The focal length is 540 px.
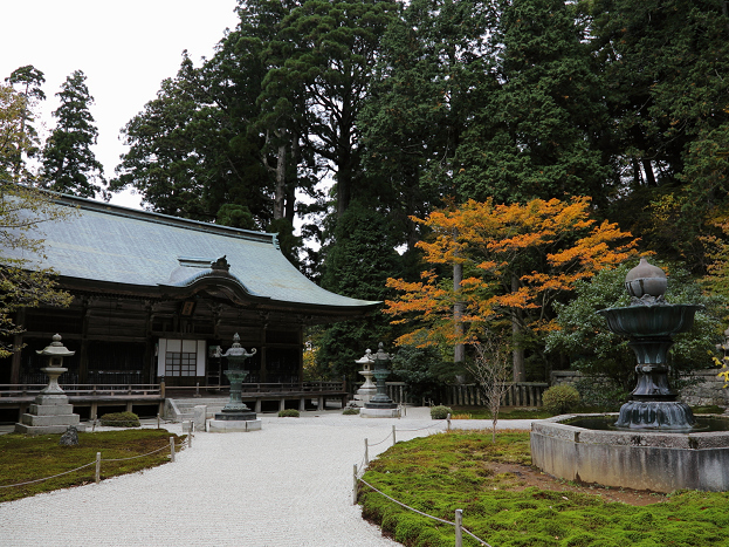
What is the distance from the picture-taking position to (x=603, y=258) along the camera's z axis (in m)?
19.0

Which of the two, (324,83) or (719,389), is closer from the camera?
(719,389)

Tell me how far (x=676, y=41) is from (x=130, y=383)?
89.6ft

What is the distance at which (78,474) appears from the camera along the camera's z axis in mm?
8360

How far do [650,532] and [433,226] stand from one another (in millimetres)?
18960

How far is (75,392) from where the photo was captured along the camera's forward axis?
16829mm

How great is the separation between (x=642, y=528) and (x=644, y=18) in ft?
93.4

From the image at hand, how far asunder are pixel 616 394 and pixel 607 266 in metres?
4.37

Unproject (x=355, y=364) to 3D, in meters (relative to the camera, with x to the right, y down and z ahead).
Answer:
(-0.50, 4.83, 28.58)

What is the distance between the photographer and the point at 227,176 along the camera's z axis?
121 ft

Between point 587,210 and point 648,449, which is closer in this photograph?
point 648,449

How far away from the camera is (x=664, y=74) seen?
27083mm

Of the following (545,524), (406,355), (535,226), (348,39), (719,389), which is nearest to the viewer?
(545,524)

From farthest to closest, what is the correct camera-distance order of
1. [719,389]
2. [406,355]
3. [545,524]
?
[406,355]
[719,389]
[545,524]

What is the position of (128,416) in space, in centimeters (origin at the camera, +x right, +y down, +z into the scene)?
(-694, 419, 1584)

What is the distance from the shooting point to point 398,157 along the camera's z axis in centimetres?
2901

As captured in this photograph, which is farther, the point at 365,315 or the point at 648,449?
the point at 365,315

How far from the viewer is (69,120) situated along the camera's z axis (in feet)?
122

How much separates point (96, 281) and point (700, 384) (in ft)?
65.2

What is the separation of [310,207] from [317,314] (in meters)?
18.5

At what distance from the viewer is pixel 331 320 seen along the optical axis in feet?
79.3

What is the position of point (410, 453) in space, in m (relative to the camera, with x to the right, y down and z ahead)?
(0.84, 3.31, 9.93)

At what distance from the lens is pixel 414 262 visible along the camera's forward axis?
33.0m
